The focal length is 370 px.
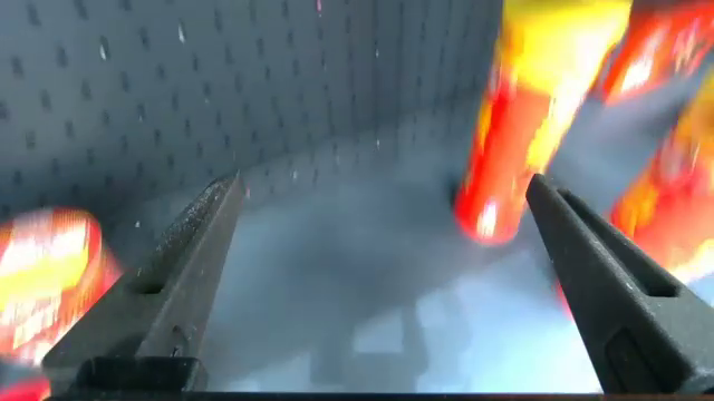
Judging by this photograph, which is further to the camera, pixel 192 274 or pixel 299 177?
pixel 299 177

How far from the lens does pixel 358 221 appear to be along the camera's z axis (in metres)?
0.37

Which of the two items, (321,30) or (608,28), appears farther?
(321,30)

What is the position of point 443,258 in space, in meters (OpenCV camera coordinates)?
(0.078, 0.050, 0.342)

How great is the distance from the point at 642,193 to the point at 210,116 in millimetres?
308

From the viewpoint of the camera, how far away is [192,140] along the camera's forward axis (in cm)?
30.5

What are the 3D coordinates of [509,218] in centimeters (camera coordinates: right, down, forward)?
(13.5, 1.2, 33.1)

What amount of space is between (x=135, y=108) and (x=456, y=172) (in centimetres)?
31.4

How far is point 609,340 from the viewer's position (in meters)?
0.09

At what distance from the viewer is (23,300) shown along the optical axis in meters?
0.20

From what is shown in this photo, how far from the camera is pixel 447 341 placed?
0.29 m

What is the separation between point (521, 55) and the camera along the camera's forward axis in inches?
8.95

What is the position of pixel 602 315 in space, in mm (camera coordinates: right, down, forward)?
(58, 26, 88)

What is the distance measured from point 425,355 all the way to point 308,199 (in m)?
0.19

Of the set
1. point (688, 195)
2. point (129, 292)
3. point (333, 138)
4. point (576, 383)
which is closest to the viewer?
point (129, 292)

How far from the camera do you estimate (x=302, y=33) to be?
0.944 ft

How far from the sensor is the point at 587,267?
0.307 ft

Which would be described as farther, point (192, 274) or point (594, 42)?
point (594, 42)

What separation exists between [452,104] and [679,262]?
26.5 centimetres

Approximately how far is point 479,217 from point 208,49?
26.2cm

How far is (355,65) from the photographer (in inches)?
12.96

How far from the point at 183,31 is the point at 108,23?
0.04 meters

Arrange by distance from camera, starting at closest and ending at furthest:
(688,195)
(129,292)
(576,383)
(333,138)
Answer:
(129,292) < (688,195) < (576,383) < (333,138)
